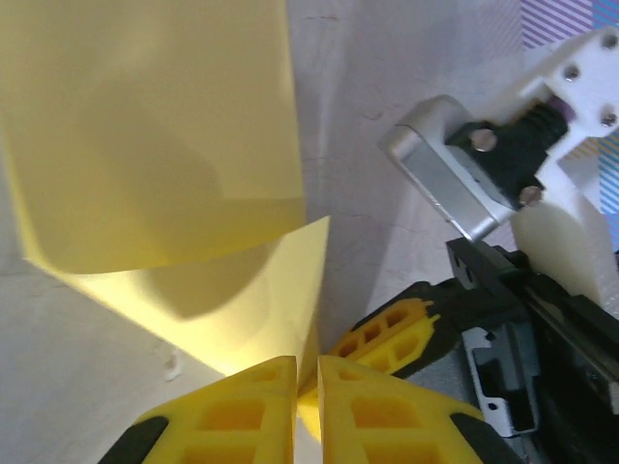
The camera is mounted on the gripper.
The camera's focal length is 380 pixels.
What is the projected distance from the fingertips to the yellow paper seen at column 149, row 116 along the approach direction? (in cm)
4.1 centimetres

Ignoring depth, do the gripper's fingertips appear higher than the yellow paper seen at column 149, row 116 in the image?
no

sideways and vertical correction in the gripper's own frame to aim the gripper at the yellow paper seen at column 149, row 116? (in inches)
1.7 inches to the left, 2.2 inches up

